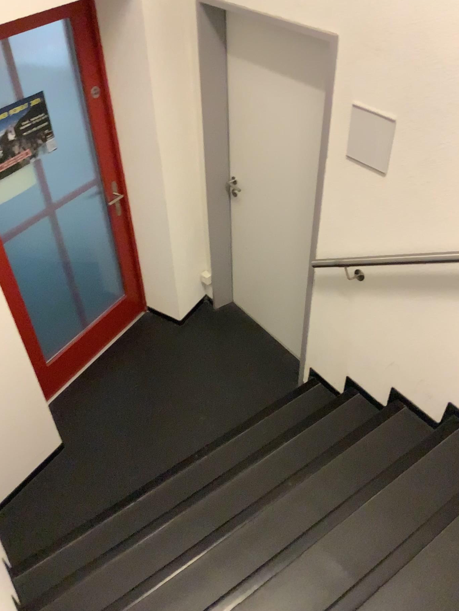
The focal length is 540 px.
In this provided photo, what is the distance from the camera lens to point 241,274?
12.2ft

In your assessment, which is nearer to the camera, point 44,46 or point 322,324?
point 44,46

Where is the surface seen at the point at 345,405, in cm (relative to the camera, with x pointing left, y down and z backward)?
(-61, 53, -285)

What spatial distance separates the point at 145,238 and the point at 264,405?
1289 millimetres

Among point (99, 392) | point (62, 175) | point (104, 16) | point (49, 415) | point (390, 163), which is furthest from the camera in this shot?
point (99, 392)

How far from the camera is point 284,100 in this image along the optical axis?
2.57 metres

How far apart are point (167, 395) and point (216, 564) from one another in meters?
1.38

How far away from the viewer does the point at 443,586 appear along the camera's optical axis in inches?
64.3

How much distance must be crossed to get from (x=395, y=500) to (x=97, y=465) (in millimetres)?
1625

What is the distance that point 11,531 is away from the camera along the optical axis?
8.67 feet

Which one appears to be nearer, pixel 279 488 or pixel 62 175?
pixel 279 488

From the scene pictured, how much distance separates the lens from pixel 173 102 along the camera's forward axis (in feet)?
9.40

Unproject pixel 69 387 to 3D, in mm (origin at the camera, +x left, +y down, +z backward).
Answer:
(1002, 514, -3366)

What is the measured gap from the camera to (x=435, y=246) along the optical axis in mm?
2015

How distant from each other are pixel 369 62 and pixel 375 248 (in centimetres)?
75

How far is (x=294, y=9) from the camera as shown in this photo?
2100 mm

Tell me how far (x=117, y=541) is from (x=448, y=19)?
237 centimetres

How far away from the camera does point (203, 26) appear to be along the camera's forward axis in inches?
104

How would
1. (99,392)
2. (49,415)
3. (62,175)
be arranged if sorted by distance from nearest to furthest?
(62,175), (49,415), (99,392)

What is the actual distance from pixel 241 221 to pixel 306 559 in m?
2.11

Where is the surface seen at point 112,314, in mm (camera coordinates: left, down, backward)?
(797, 60, -3651)

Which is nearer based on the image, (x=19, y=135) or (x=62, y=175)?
(x=19, y=135)

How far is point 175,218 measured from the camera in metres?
3.27
